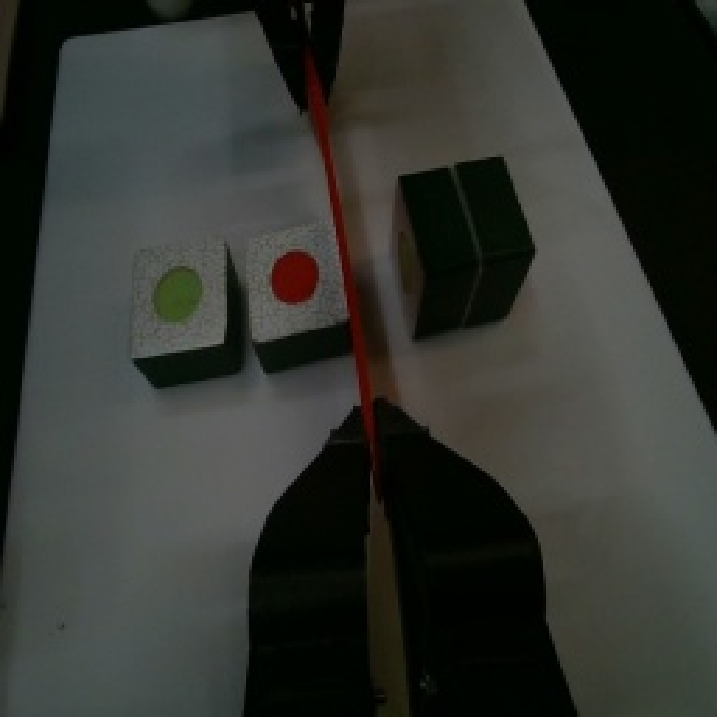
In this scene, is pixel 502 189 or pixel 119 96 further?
pixel 119 96

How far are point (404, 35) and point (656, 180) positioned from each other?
136mm

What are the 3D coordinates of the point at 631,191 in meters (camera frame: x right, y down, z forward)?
(0.128, -0.061, 0.200)

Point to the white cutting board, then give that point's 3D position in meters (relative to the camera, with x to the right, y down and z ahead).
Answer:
[169,141], at (-0.090, -0.080, 0.204)

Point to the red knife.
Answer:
[348, 264]

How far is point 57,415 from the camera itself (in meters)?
0.165

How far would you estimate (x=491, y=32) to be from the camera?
229 millimetres

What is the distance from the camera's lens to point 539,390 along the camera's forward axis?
0.170m

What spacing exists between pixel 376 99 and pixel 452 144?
42 millimetres

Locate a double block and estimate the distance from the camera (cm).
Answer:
(466,245), 14.6 cm

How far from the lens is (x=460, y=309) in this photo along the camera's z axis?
16.4 centimetres

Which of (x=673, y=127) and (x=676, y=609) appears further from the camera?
(x=673, y=127)

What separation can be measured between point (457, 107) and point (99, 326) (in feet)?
0.592

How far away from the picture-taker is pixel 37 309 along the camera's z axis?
178mm

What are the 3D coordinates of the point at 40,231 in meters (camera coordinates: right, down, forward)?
(-0.141, -0.045, 0.189)

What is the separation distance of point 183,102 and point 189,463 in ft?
0.451

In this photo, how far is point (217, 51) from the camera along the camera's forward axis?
222mm

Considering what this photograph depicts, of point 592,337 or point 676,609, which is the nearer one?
point 676,609

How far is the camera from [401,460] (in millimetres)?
101

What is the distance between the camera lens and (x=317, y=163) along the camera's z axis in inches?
7.94
